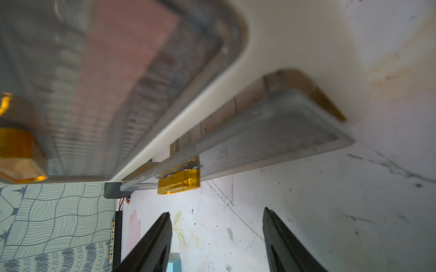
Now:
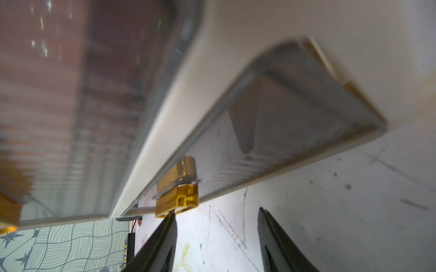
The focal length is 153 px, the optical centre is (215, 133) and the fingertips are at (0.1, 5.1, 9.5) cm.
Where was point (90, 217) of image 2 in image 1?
[93, 178]
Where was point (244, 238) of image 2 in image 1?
[232, 198]
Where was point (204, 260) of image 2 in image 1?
[196, 222]
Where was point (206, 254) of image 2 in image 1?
[197, 216]
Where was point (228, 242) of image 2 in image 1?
[217, 204]
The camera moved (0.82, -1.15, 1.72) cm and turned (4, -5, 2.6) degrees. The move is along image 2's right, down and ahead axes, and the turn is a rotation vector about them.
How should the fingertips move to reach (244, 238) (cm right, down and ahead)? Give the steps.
Match in image 1: (232, 198)
Lens distortion: small
Without the rotation = (232, 198) rotated by (-4, 5, -2.6) degrees = (250, 211)
Parallax in y = 211 - 238 = -27 px
Pixels from centre = 211 - 133 = 78 px
Depth = (focal length * move down - pixels from centre * move ahead) / parallax = (153 * (-1.15) - 78 * 1.72) / (-27) = (-175.95 - 134.16) / (-27) = -310.11 / (-27) = 11.5 cm
Right of the camera ~ 2.1 cm
Down from the camera ~ 7.4 cm
Offset = (right, down, depth) - fingertips = (2.1, 7.4, 11.5) - (0.1, 5.1, 9.5) = (2.0, 2.3, 2.0) cm
Is that point where the fingertips would close? no
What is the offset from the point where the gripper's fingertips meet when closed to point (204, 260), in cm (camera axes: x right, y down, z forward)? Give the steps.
Match in image 1: (196, 222)
Lens distortion: small
Without the rotation = (196, 222) rotated by (-4, 5, -2.6) degrees = (213, 237)
Parallax in y = 237 - 260 = -23 px
Pixels from centre = 237 - 133 = 104 px
Depth = (focal length * move down - pixels from centre * move ahead) / parallax = (153 * (-1.15) - 104 * 1.72) / (-23) = (-175.95 - 178.88) / (-23) = -354.83 / (-23) = 15.4 cm
Right of the camera ~ -1.1 cm
Down from the camera ~ 12.0 cm
Offset = (right, down, depth) - fingertips = (-1.1, 12.0, 15.4) - (0.1, 5.1, 9.5) = (-1.2, 6.9, 5.9) cm
Is that point where the fingertips would close? no
